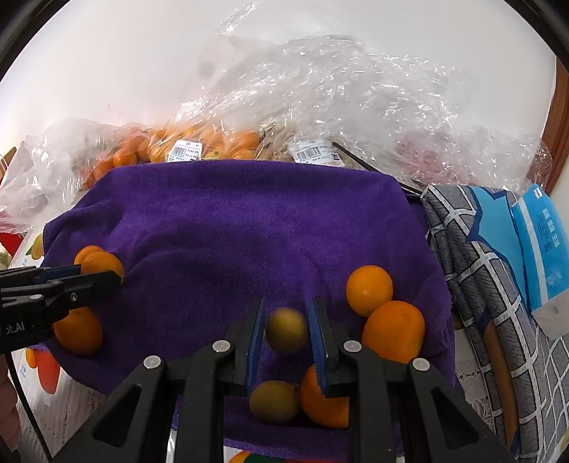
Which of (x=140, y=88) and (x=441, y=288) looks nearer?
(x=441, y=288)

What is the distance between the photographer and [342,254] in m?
0.171

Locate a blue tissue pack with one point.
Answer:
(545, 234)

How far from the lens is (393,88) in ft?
0.763

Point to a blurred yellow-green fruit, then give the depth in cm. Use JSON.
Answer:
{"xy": [286, 329], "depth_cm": 10.0}

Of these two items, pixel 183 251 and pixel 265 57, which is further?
pixel 265 57

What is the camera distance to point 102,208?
18.7cm

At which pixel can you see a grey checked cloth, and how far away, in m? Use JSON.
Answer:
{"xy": [478, 253], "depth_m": 0.117}

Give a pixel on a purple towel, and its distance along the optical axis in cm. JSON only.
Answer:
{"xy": [227, 223], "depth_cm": 19.8}

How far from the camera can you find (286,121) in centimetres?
25.7

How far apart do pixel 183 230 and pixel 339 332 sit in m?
0.160

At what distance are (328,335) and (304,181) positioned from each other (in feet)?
0.503

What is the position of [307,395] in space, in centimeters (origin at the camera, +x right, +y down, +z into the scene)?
(1.0, 7.6, 8.6)

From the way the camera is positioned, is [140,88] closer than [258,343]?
No

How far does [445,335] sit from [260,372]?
10.8cm

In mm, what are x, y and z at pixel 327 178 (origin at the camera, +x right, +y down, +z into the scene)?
(39, -49, 205)

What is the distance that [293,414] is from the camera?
83 mm

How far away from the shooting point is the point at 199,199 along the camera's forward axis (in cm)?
21.7

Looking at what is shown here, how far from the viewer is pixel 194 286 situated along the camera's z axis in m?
0.152

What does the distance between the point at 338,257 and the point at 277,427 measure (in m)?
0.126

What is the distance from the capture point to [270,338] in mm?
103
